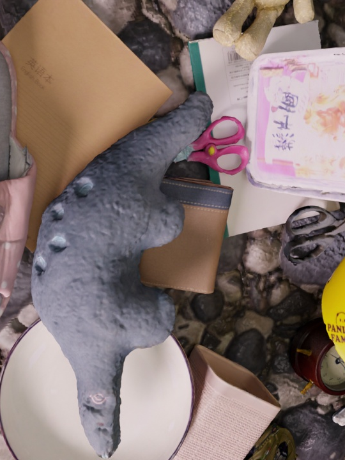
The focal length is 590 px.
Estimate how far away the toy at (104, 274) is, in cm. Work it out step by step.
Opposite edges: (167, 112), (107, 457)
Physical size: about 32.5 cm
Size in pixels = sqrt((167 - 107)^2 + (457 - 112)^2) = 350 px
Depth = focal length * physical size / size in pixels = 590 * 32.5 / 350 = 54.8 cm
